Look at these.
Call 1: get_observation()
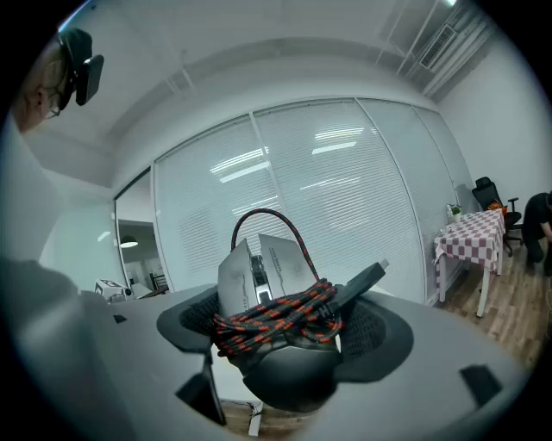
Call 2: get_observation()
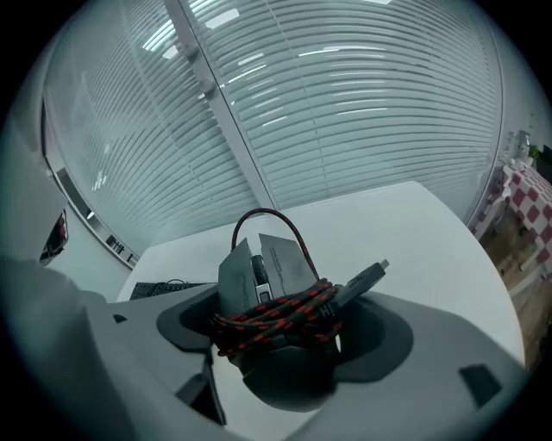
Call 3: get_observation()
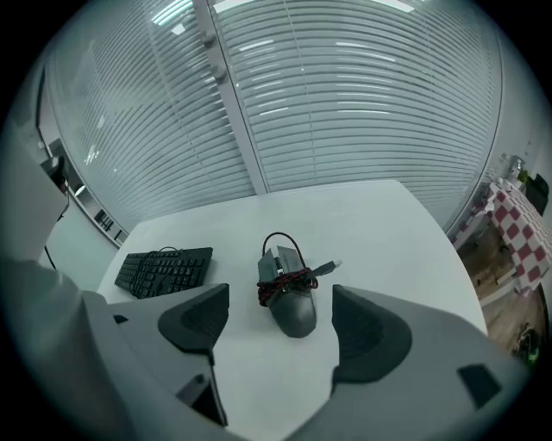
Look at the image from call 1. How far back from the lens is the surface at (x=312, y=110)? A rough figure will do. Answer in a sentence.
Relative to the camera, the surface at (x=312, y=110) sits at a depth of 102 centimeters.
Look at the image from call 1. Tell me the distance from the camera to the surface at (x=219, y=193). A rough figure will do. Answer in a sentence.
Along the camera's viewing axis, the surface at (x=219, y=193) is 96 centimeters out.
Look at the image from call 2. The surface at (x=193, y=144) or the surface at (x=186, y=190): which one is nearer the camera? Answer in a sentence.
Between the surface at (x=193, y=144) and the surface at (x=186, y=190), the lens is nearest to the surface at (x=193, y=144).
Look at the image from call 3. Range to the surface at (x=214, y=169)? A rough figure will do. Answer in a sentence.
The surface at (x=214, y=169) is at a depth of 51 centimeters.
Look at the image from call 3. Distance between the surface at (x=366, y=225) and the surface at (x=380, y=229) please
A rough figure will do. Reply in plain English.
Straight-line distance, the surface at (x=366, y=225) to the surface at (x=380, y=229): 4 centimeters.
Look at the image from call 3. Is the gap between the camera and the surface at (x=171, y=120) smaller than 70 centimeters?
Yep.
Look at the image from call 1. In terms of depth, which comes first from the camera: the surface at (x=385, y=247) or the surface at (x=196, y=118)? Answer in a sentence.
Of the surface at (x=196, y=118) and the surface at (x=385, y=247), the one nearer the lens is the surface at (x=385, y=247).
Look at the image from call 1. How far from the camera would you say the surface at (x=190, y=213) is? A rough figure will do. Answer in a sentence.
From the lens, the surface at (x=190, y=213) is about 95 centimeters away.
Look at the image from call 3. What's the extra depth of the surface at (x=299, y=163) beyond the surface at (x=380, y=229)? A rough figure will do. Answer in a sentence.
Taking the surface at (x=380, y=229) as the reference, the surface at (x=299, y=163) is farther away by 19 centimeters.
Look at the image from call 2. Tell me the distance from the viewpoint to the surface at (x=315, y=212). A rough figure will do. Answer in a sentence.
The z-distance from the camera to the surface at (x=315, y=212) is 38 centimeters.
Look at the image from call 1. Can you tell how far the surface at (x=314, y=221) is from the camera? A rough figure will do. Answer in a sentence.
The camera is separated from the surface at (x=314, y=221) by 92 centimeters.
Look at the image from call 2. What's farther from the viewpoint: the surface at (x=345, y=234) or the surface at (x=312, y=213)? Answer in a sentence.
Out of the surface at (x=345, y=234) and the surface at (x=312, y=213), the one further from the camera is the surface at (x=312, y=213).
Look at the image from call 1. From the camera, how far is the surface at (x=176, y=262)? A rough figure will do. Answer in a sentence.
The surface at (x=176, y=262) has a depth from the camera of 92 centimeters.
